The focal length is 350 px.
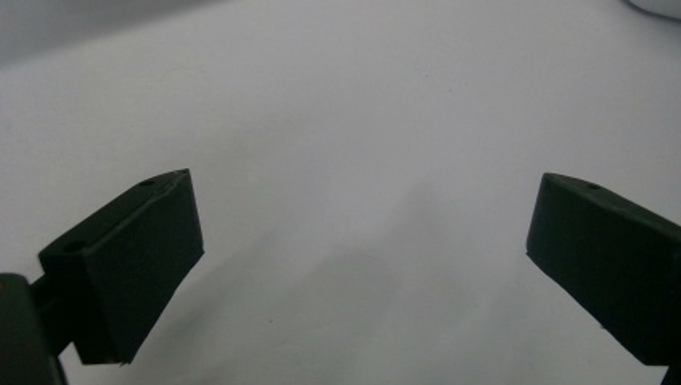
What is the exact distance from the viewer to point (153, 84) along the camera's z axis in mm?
153

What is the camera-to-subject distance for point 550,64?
0.208m

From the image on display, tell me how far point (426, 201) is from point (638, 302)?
0.085 metres

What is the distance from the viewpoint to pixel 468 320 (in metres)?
0.124

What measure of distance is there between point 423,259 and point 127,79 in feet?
0.484

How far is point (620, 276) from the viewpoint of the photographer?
0.225ft

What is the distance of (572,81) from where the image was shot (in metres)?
0.204

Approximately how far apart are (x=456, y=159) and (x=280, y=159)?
0.080m

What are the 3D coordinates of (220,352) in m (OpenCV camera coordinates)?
(-0.037, 0.049, 0.106)

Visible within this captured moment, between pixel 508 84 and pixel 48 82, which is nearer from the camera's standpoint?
pixel 48 82

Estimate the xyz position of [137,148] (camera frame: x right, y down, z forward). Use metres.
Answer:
(-0.080, -0.018, 0.136)

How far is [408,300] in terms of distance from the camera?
12.4 cm

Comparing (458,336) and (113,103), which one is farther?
(113,103)

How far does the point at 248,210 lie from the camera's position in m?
0.131

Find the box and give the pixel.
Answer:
[654,5]

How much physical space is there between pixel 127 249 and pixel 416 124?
0.135m

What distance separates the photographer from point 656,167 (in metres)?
0.179

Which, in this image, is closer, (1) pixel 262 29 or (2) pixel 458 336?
(2) pixel 458 336
